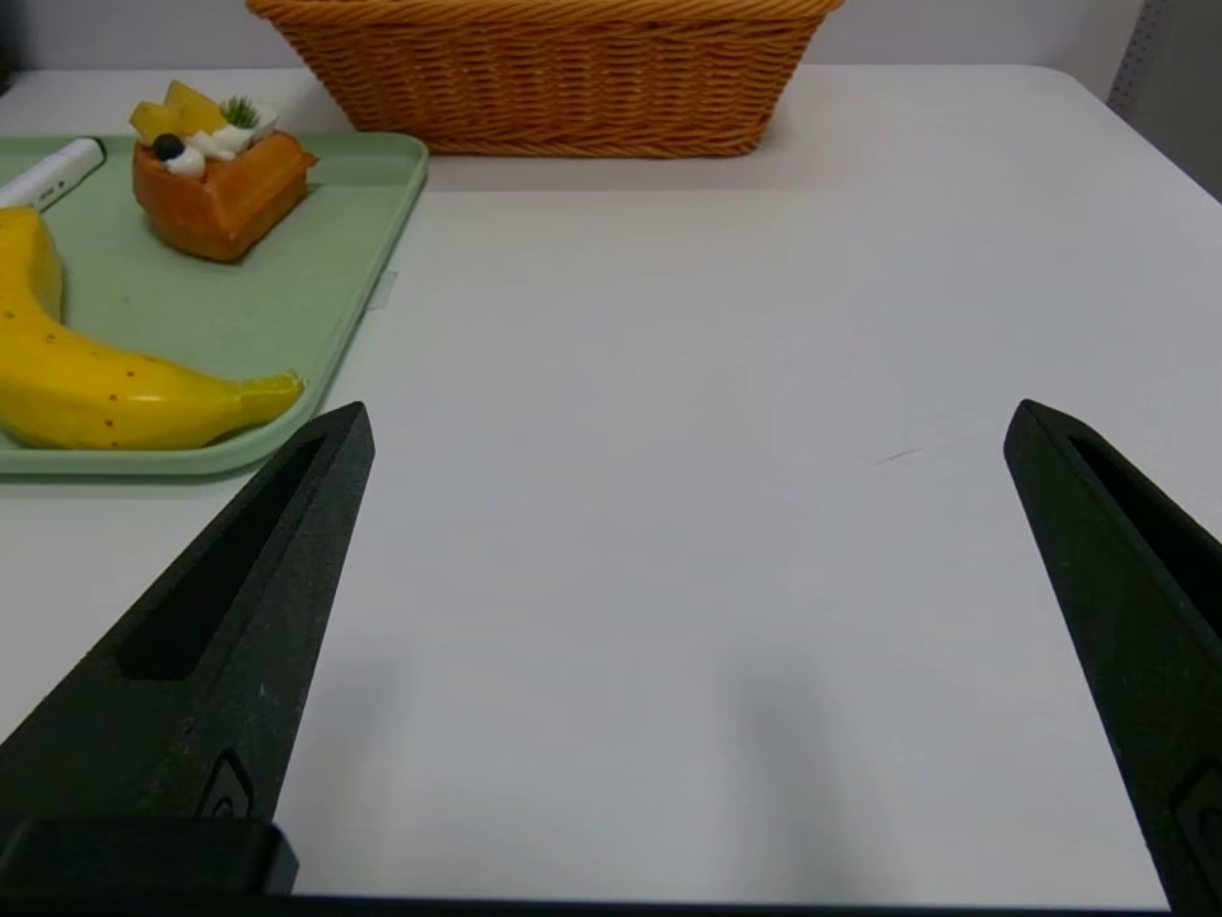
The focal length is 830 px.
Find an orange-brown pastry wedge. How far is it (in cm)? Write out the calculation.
Position in the image: (215, 212)
Edge pixels: (143, 207), (305, 192)
Span in the image = √((305 − 143)² + (207 − 192)²) = 163 px
Real span ≈ 7.2 cm
Depth = focal length × real span / span in the image = 830 × 7.2 / 163 = 36.7 cm
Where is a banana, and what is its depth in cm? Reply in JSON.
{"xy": [74, 392], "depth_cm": 25.0}
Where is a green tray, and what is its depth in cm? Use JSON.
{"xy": [255, 316], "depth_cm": 33.7}
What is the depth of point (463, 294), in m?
0.351
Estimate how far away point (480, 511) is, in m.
0.257
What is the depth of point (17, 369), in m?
0.253
